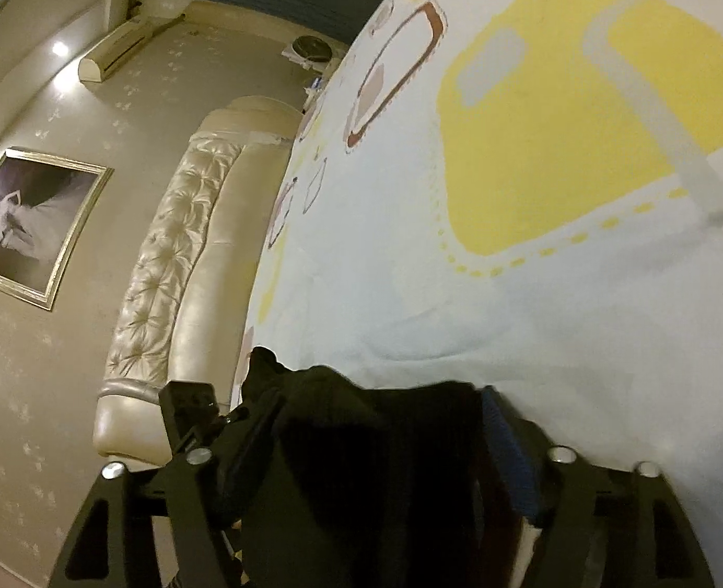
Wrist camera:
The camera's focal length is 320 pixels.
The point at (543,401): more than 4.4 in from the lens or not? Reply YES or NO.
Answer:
NO
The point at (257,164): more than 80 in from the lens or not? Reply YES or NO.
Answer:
NO
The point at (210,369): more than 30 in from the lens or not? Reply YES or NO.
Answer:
YES
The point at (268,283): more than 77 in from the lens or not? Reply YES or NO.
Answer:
NO
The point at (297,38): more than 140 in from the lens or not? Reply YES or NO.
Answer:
NO
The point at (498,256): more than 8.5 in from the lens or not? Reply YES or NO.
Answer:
NO
